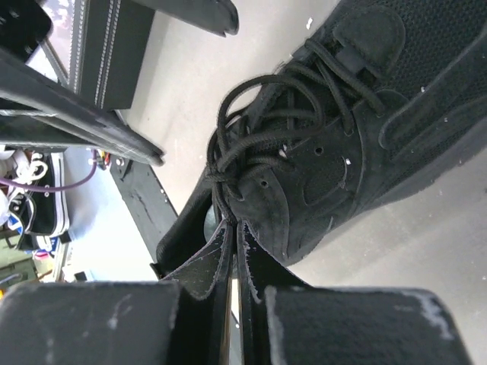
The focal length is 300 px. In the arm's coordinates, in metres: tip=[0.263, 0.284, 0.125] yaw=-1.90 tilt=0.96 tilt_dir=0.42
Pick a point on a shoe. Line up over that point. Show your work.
Shoe: pixel (376, 106)
Where the gripper would land: (254, 218)
Offset right in the picture ≈ 0.051 m
Offset up in the picture ≈ 0.059 m
Picture right, in the arm's axes = (cos(yaw), sin(yaw)) = (cos(-1.90), sin(-1.90)) = (-0.323, -0.946)
Picture up, in the arm's axes = (-sin(yaw), cos(yaw)) = (0.946, -0.323)
Move = offset right * picture right + offset up * picture up = 0.051 * (-0.323, -0.946) + 0.059 * (0.946, -0.323) = (0.039, -0.067) m
Goal = tip + move = (0.263, 0.284) + (0.039, -0.067) = (0.302, 0.217) m
Distance to move = sqrt(0.039^2 + (-0.067)^2) = 0.078 m
Lined up already (within 0.02 m)? 0.078 >= 0.02, so no
